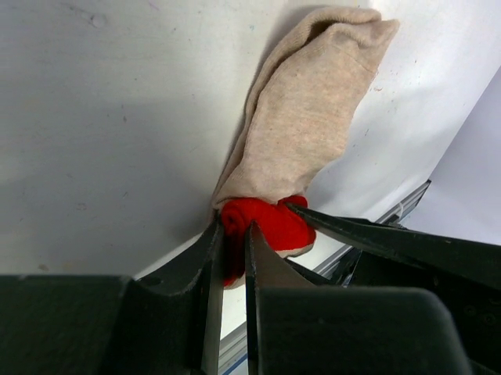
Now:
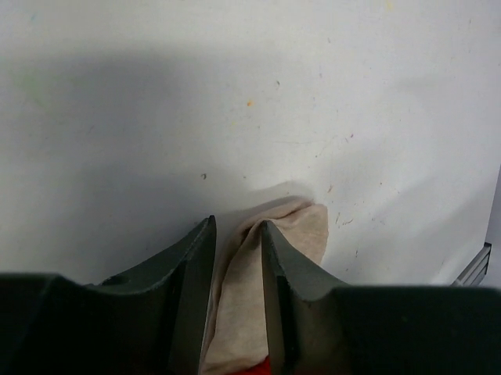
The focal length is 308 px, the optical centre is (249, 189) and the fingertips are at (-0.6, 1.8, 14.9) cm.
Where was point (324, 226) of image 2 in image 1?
[376, 61]
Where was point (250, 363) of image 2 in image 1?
[267, 201]
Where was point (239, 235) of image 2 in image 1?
[309, 26]
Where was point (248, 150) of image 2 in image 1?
out of view
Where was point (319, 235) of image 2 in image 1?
[367, 71]
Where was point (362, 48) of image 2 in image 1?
out of view
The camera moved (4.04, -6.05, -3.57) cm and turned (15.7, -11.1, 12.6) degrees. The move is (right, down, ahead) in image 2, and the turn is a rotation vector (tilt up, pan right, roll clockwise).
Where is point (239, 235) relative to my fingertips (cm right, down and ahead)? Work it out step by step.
Match in image 1: (309, 26)
Lens distortion: small
Without the rotation = (309, 26) rotated by (-15.7, 11.1, -12.6) degrees = (337, 103)
Disparity in y = 103 - 235 = -132 px
Pixels from centre = 103 - 189 = -86 px
Depth = (focal length * move down - pixels from centre * move ahead) / disparity = (308 * (-6.05) - (-86) * (-3.57)) / (-132) = (-1863.4 - 307.02) / (-132) = -2170.42 / (-132) = 16.4 cm
Right of the camera = (x - centre x) * depth / focal length = (239 - 249) * 16.4 / 308 = -0.5 cm
Down from the camera = (y - centre y) * depth / focal length = (235 - 189) * 16.4 / 308 = 2.4 cm
Offset = (right, down, depth) - fingertips = (-0.5, 2.4, 16.4) - (-0.6, 1.8, 14.9) = (0.1, 0.6, 1.5) cm
Would closing now pinch that exact spot? maybe
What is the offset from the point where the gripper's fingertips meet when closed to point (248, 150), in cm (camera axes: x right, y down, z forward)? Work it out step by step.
Match in image 1: out of view, so can't triangulate
Estimated depth ~ 16.0 cm
Right of the camera = (x - centre x) * depth / focal length = (248 - 249) * 16.0 / 308 = -0.1 cm
Down from the camera = (y - centre y) * depth / focal length = (150 - 189) * 16.0 / 308 = -2.0 cm
Offset = (right, down, depth) - fingertips = (-0.1, -2.0, 16.0) - (-0.6, 1.8, 14.9) = (0.5, -3.8, 1.1) cm
Would closing now pinch that exact spot? no
